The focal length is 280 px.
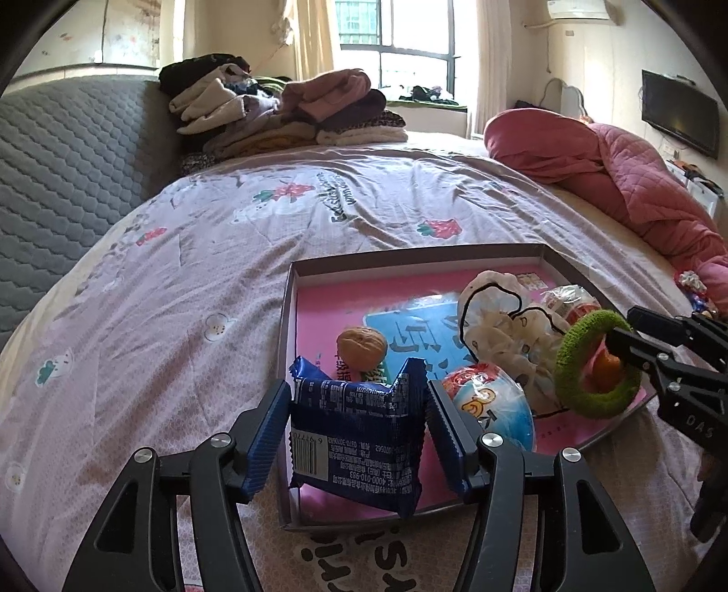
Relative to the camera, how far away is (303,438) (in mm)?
108

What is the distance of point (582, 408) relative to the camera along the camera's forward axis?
0.128 meters

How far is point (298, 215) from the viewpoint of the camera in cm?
40.0

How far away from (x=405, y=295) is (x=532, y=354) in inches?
5.22

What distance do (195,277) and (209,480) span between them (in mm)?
292

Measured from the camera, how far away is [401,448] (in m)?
0.095

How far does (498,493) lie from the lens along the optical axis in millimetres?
52

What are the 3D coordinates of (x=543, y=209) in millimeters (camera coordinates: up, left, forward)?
(207, -371, 450)

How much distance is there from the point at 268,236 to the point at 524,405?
0.347 meters

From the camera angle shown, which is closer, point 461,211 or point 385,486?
point 385,486

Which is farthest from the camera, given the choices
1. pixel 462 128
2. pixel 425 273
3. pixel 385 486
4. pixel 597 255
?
pixel 462 128

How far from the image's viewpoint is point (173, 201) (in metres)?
0.512

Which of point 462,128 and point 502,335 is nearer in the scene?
point 502,335

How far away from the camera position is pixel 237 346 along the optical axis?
0.704ft

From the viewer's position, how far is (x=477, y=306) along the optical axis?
0.165 m

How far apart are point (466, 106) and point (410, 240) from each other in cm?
293.7

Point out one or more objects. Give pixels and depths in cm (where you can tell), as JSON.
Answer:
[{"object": "walnut", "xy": [361, 345], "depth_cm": 18.6}, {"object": "shallow box tray", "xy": [409, 258], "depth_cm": 27.9}, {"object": "pink quilt", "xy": [614, 168]}, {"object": "white drawstring bag", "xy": [500, 318], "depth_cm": 16.3}, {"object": "blue snack packet", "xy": [357, 437], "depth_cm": 10.0}, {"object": "grey padded headboard", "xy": [68, 150]}]

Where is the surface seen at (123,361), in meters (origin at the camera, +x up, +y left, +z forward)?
(-0.046, 0.222, 0.192)
